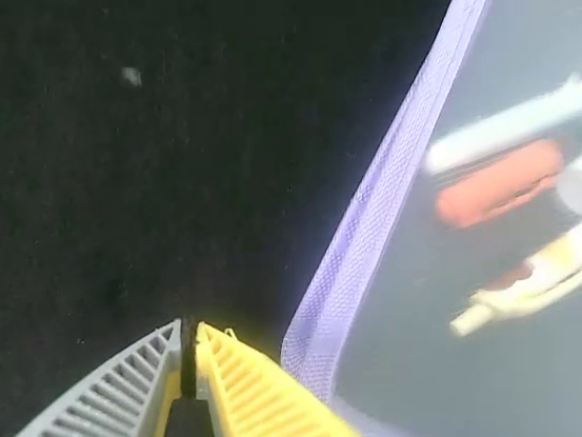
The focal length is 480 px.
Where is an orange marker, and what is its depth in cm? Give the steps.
Pixel: (497, 184)
Opposite edges: (440, 218), (560, 154)
Span in the image = √((560 − 440)² + (218 − 154)²) = 136 px
Actual span ≈ 4.9 cm
Distance from the camera = focal length × actual span ÷ span in the image = 480 × 4.9 ÷ 136 = 17.3 cm
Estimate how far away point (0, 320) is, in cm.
16.0
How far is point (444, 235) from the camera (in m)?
0.166
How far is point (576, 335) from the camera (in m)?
0.161
